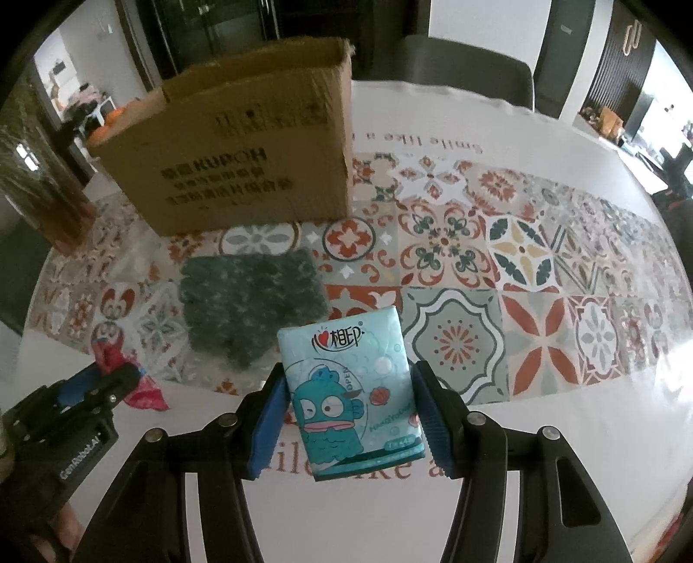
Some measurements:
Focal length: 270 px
Operator: Tell me by how much the spot at (528, 222) is farther from the camera than the spot at (249, 382). Answer in metres. No need to be exact.
Robot: 0.06 m
Operator: Tell me by how much the spot at (562, 331) is farther from the camera than the spot at (451, 496). Answer in metres. No need to be exact.
Robot: 0.05 m
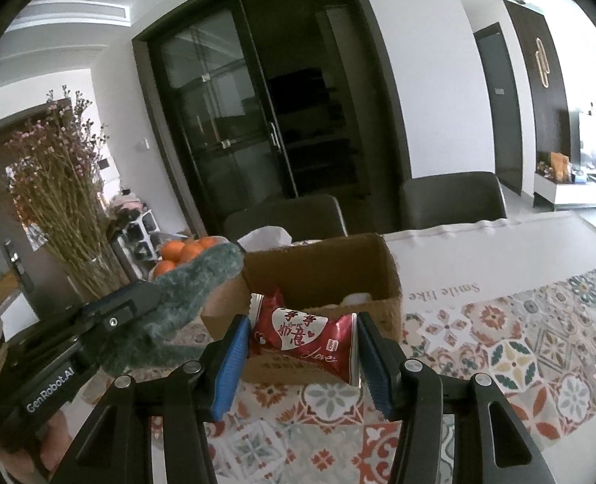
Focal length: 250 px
Operator: Tell me by how much the spot at (389, 138) is farther from the camera than the spot at (342, 351). Answer in metres. No need to be exact.
Robot: 1.32 m
Operator: Tell me by how much the spot at (142, 236) is farther from the camera than the spot at (475, 147). Answer in metres. No need to be exact.
Robot: 0.50 m
